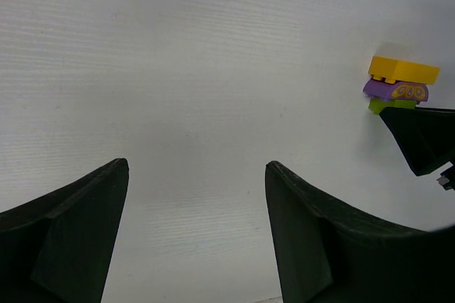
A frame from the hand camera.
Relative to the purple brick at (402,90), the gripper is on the left.
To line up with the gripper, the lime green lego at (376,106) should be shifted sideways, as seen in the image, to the left.
